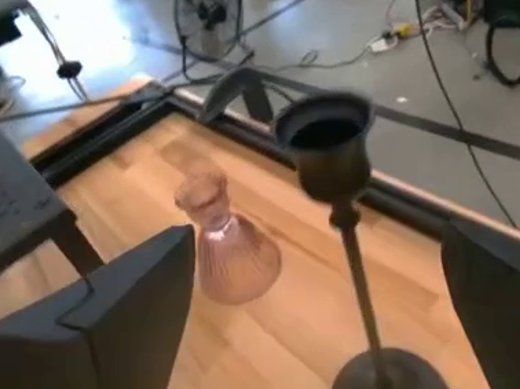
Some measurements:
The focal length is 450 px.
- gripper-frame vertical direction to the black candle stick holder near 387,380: down
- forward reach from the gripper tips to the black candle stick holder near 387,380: 0.090 meters
